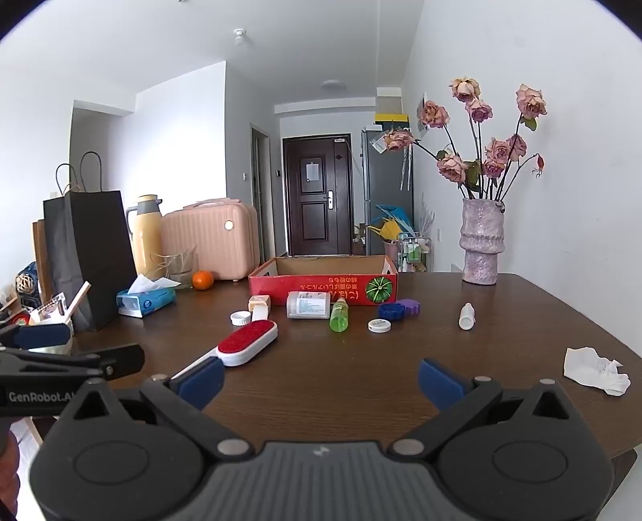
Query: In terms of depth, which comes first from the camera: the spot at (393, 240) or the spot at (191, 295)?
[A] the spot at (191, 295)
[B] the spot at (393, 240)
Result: A
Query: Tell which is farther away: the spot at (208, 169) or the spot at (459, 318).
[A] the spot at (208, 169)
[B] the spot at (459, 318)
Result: A
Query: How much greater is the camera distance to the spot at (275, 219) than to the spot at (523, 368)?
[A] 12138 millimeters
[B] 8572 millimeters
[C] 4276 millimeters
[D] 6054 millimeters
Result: C
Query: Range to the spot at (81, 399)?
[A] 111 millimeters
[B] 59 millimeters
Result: B
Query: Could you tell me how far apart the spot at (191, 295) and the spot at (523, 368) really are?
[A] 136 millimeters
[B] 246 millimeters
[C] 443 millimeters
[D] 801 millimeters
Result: D
